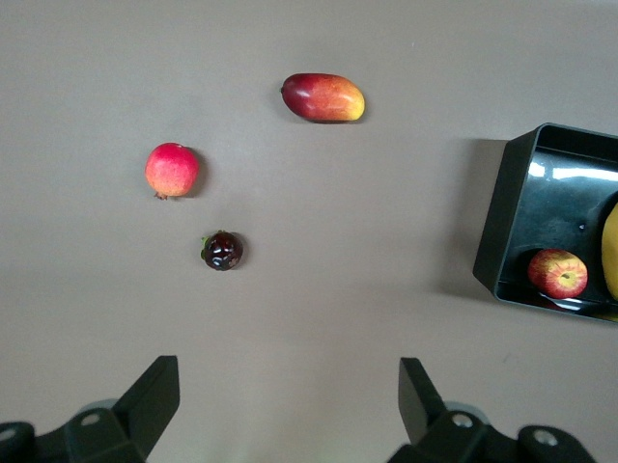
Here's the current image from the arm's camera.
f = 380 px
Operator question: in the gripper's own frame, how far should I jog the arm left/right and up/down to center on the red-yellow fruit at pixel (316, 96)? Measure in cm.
Move 1.5 cm to the right and 22.4 cm up.
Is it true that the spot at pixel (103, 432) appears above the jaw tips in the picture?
No.
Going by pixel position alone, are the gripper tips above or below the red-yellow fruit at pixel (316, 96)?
In the picture, the gripper tips are below the red-yellow fruit at pixel (316, 96).
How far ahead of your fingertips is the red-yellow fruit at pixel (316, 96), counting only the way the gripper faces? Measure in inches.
Roughly 14.9 in ahead of the tips.
